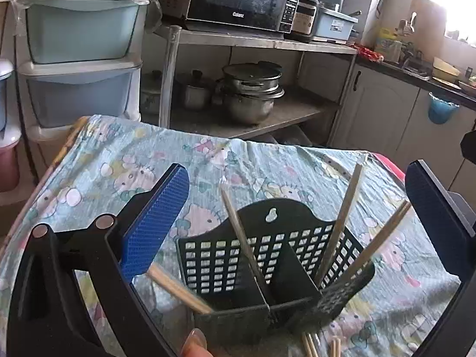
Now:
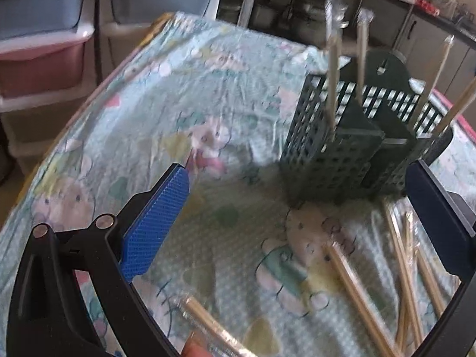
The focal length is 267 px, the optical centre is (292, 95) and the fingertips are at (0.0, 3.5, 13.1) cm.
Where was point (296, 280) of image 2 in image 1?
out of view
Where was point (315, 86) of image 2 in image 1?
[192, 248]
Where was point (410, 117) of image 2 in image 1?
[321, 255]
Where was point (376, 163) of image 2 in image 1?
[281, 313]
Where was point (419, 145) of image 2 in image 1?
[326, 296]
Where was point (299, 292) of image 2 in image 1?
out of view
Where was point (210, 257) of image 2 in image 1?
out of view
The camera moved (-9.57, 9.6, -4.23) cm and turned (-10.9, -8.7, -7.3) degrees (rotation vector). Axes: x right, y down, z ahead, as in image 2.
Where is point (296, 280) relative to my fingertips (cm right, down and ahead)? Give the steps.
Match in image 1: out of view, so can't triangulate
Depth ≈ 19.2 cm
Right of the camera ≈ 0.3 cm
Down from the camera ≈ 16.2 cm
Offset = (right, down, depth) − fingertips = (0.3, 16.2, 19.2) − (0.0, 3.5, 13.1) = (0.3, 12.7, 6.1) cm
Between the fingers? no
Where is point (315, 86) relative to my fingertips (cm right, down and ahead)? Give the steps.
Match in image 1: (192, 248)
Lens distortion: too large to triangulate
Depth ≈ 27.2 cm
Right of the camera = (x − centre x) × depth ÷ focal length = (315 − 292) × 27.2 ÷ 267 = 2.3 cm
Down from the camera = (y − centre y) × depth ÷ focal length = (86 − 95) × 27.2 ÷ 267 = -0.9 cm
Offset = (right, down, depth) − fingertips = (2.3, -0.9, 27.2) − (0.0, 3.5, 13.1) = (2.3, -4.4, 14.1) cm
Between the fingers? no
